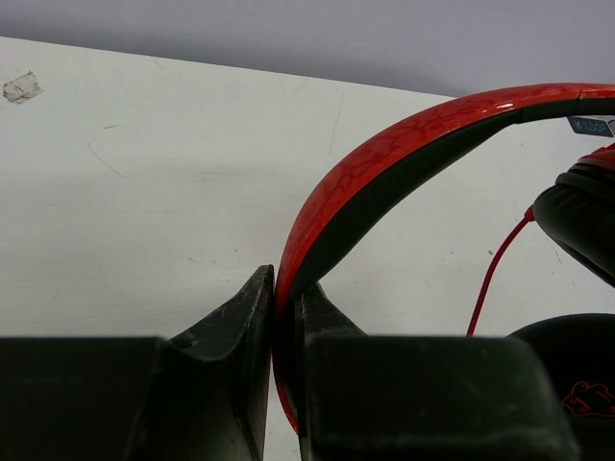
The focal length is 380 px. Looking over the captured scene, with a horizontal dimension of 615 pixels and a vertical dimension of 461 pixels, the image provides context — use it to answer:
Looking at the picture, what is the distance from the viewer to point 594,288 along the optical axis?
1.512 feet

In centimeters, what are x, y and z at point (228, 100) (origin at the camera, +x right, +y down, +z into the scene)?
(-7.0, -13.0, 36.5)

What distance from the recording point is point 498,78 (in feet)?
1.616

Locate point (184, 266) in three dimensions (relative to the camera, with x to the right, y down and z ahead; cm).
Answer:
(-8.9, 2.5, 29.2)

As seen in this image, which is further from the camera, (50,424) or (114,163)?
(114,163)

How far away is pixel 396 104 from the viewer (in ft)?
1.479

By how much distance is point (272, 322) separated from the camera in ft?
0.372

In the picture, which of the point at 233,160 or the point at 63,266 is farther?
the point at 233,160

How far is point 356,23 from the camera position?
37.4 cm

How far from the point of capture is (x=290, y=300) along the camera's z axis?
10.9 centimetres

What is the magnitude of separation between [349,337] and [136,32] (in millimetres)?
393

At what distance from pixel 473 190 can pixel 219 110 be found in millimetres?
302

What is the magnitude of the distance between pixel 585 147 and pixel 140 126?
0.636m

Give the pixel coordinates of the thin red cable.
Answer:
[491, 273]

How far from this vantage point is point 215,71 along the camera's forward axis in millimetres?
372

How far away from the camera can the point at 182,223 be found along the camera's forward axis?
0.995ft

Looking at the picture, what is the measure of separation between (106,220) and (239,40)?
219 millimetres

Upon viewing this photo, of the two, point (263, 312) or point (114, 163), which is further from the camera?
point (114, 163)
